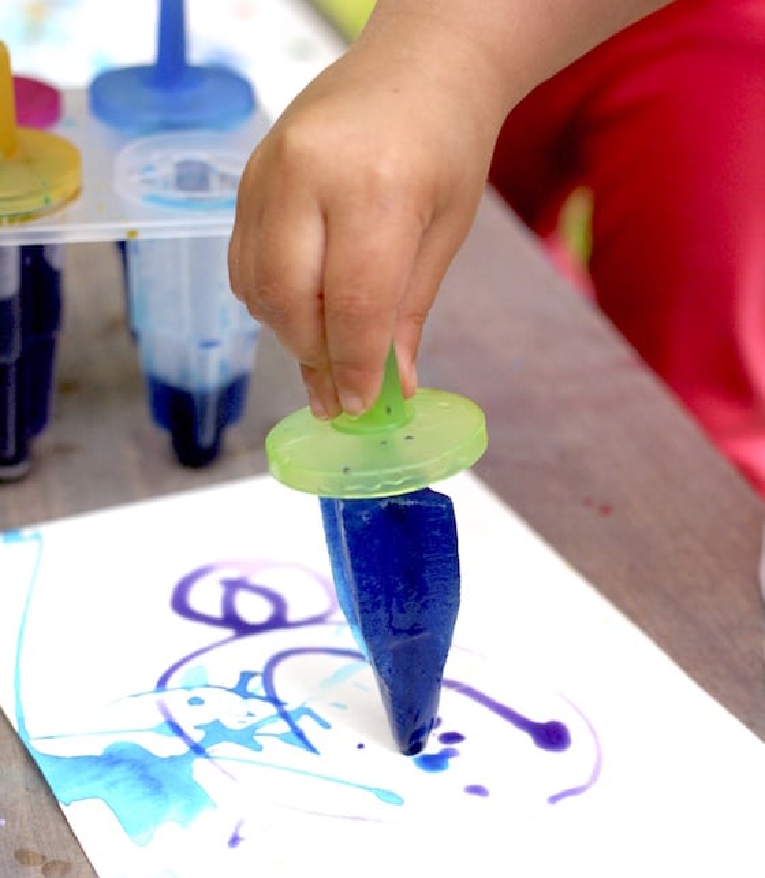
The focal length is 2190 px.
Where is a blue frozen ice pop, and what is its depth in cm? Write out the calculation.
Location: (390, 532)
Edge pixels: (392, 352), (417, 751)
Apparent size = sqrt((417 - 392)^2 + (751 - 352)^2) = 400 px
True size ≈ 10.3 cm
Distance from the camera = focal length * true size / apparent size = 2190 * 10.3 / 400 = 56.4 cm
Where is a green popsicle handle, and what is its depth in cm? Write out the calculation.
Location: (380, 445)
Edge pixels: (268, 461), (484, 426)
Apparent size = sqrt((484 - 268)^2 + (461 - 426)^2) = 219 px
True size ≈ 5.5 cm
Distance from the camera = focal length * true size / apparent size = 2190 * 5.5 / 219 = 55.0 cm
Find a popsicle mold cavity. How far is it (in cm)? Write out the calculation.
Location: (181, 170)
Edge pixels: (115, 170), (241, 171)
Apparent size = sqrt((241 - 115)^2 + (171 - 170)^2) = 126 px
True size ≈ 3.9 cm
Distance from the camera = focal length * true size / apparent size = 2190 * 3.9 / 126 = 67.8 cm
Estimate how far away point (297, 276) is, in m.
0.516
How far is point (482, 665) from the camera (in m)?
0.624
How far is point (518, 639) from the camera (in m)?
0.633
